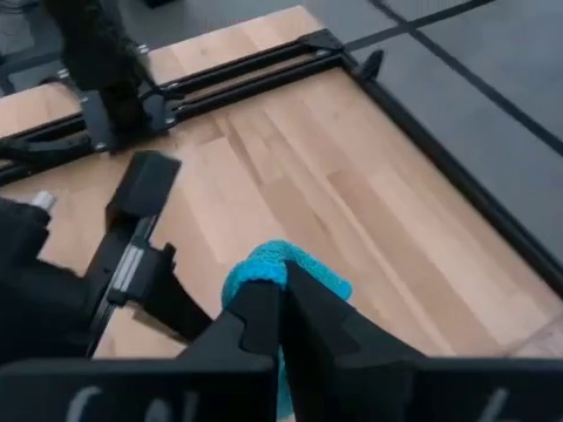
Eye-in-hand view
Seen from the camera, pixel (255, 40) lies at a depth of 0.691 m.
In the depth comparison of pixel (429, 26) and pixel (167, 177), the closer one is pixel (167, 177).
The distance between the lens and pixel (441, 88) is 2.001 m.
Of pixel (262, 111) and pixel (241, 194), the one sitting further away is pixel (262, 111).
